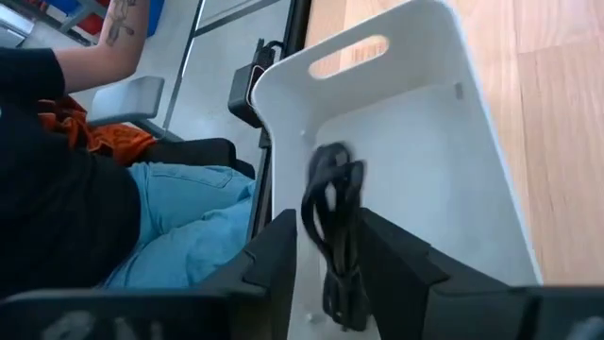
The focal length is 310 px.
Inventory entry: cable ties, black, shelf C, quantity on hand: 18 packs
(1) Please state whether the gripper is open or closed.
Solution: The gripper appears to be partly open, with a gap between its fingers.
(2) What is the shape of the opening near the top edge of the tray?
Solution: The opening is an elongated slot with rounded ends.
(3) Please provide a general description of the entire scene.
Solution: A white tray with a handle opening rests on a light wood-patterned surface, and a blurred, dark, looped object is seen over it between the black gripper fingers. To the left, a person wearing a dark top and light blue jeans is seated, and a small black device is located beside the tray.
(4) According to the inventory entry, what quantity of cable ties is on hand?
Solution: 18 packs
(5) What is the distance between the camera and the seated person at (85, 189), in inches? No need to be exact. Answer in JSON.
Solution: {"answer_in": 23}
